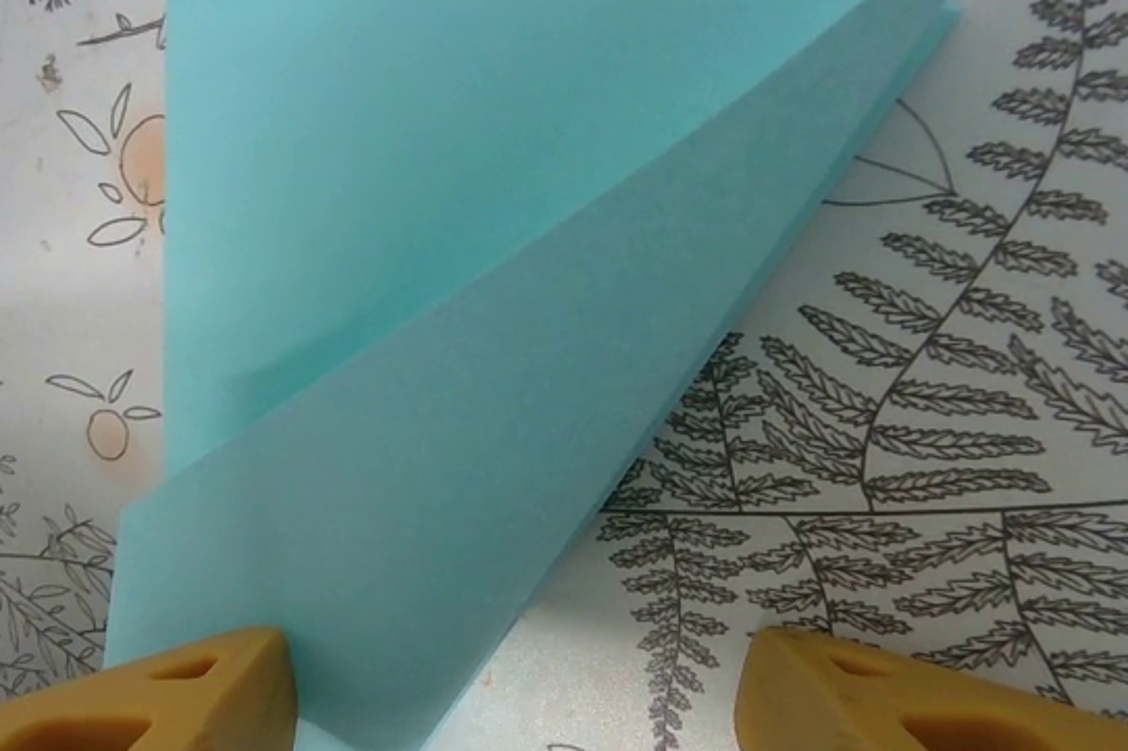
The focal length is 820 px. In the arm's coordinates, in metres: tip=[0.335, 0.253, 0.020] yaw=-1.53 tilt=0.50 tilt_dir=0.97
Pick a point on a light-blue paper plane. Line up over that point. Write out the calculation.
Light-blue paper plane: at (488, 192)
Spot straight below the gripper: (552, 633)
Gap right in the image ≈ -0.005 m
Gap up in the image ≈ 0.053 m
Image right, in the arm's axes = (cos(yaw), sin(yaw)) = (cos(-1.53), sin(-1.53)) = (0.041, -0.999)
Image up, in the arm's axes = (-sin(yaw), cos(yaw)) = (0.999, 0.041)
Move = gap right × image right + gap up × image up = -0.005 × (0.041, -0.999) + 0.053 × (0.999, 0.041) = (0.053, 0.007) m
New position = tip + move = (0.335, 0.253) + (0.053, 0.007) = (0.388, 0.260) m
Distance to move = √(0.053² + 0.007²) = 0.053 m
Lined up before moving (within 0.02 m)? 0.053 ≥ 0.02, so no
